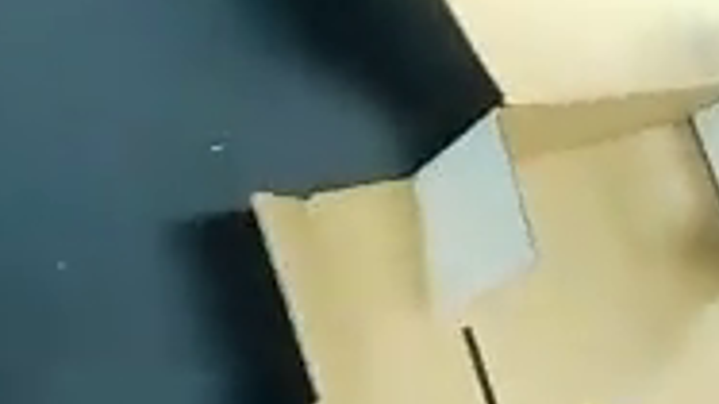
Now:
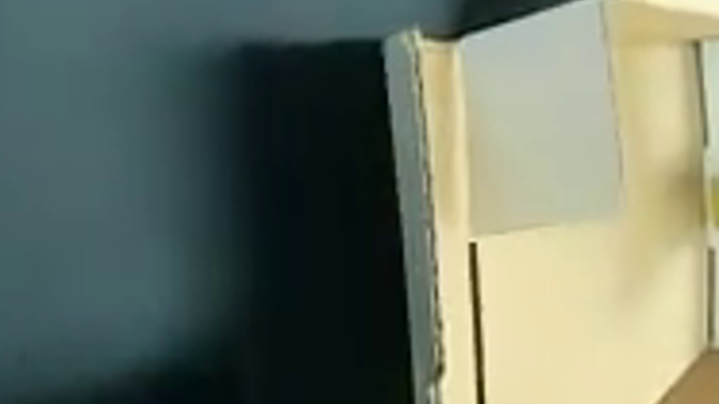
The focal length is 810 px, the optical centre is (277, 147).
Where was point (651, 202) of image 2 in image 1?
[664, 268]
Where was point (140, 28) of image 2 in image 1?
[126, 207]
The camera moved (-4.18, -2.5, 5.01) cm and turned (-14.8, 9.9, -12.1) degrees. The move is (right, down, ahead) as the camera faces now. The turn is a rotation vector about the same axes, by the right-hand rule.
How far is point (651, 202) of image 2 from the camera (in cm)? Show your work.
Same point in image 1: (664, 268)
Lens distortion: too large to triangulate
Depth ≈ 26.3 cm
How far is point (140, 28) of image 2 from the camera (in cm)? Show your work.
Same point in image 1: (126, 207)
Lens distortion: small
Without the rotation = (126, 207) rotated by (14.8, -9.9, 12.1) degrees = (-17, -57)
Shift in x = -17 - 140 = -157 px
Pixels from centre = -17 - 277 = -294 px
Depth = (focal length * move right - pixels from centre * move ahead) / shift = (810 * (-4.18) - (-294) * 5.01) / (-157) = (-3385.8 - (-1472.94)) / (-157) = -1912.86 / (-157) = 12.2 cm
